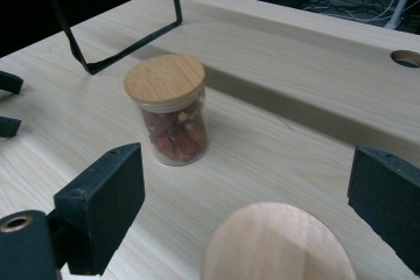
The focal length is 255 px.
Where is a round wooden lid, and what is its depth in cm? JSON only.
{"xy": [278, 247], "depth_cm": 11.7}
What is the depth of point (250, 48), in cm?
40.5
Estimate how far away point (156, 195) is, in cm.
23.6
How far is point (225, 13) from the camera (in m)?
0.496
